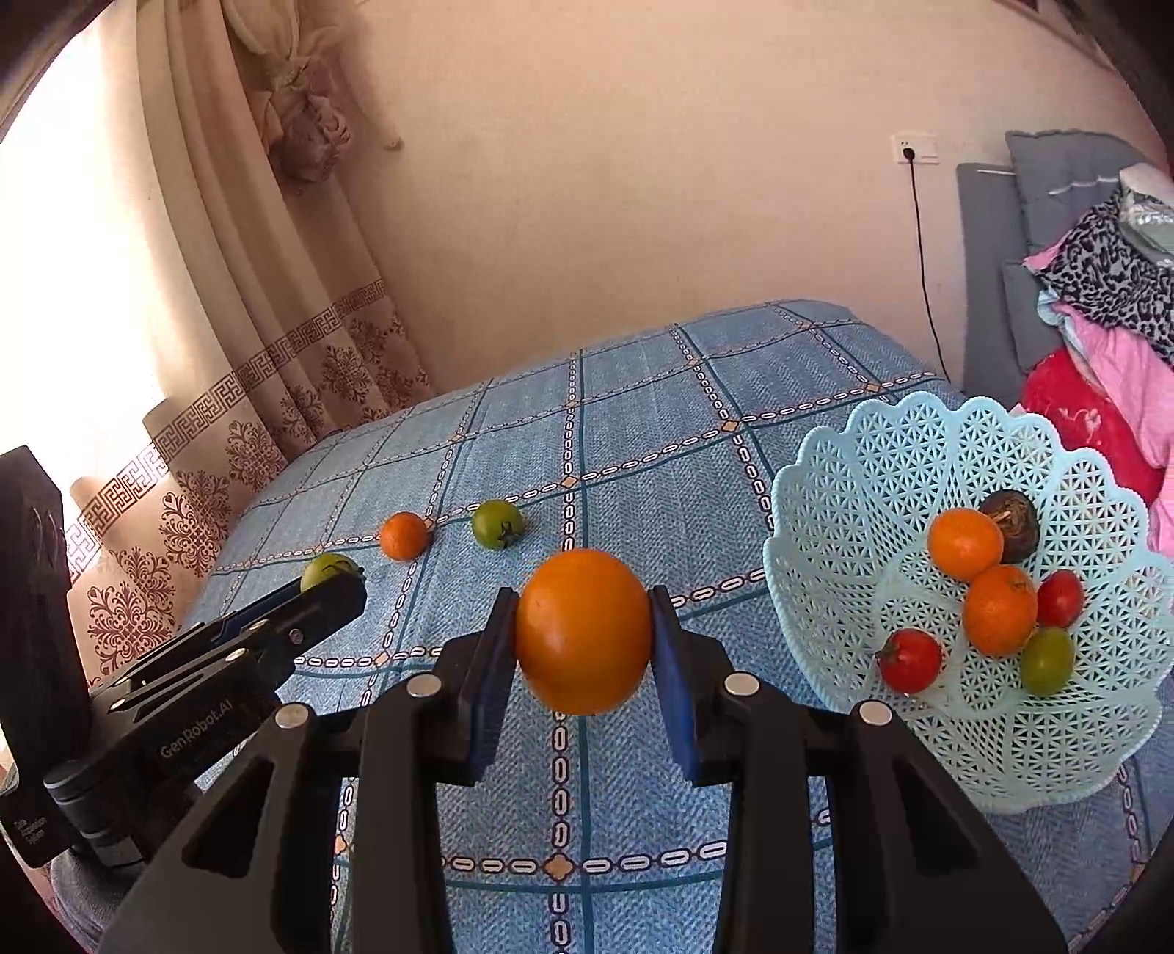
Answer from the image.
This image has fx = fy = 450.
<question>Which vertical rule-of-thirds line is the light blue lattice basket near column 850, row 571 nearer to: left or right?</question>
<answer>Right.</answer>
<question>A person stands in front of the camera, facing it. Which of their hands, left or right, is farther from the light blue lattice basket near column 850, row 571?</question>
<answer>Right.</answer>
